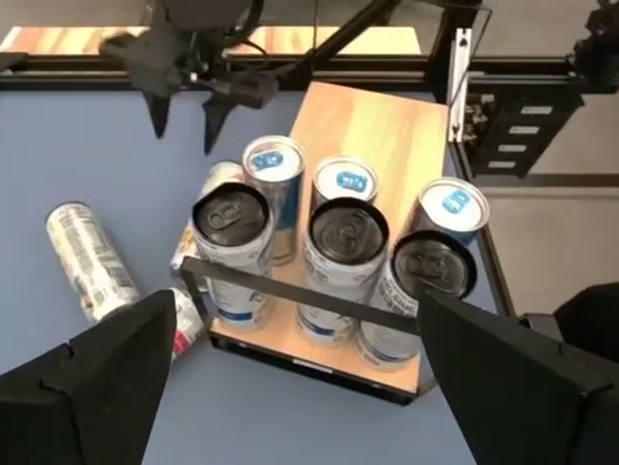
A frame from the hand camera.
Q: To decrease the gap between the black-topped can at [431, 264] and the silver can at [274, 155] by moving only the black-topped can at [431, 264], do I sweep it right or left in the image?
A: left
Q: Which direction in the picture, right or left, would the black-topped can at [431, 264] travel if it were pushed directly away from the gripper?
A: right
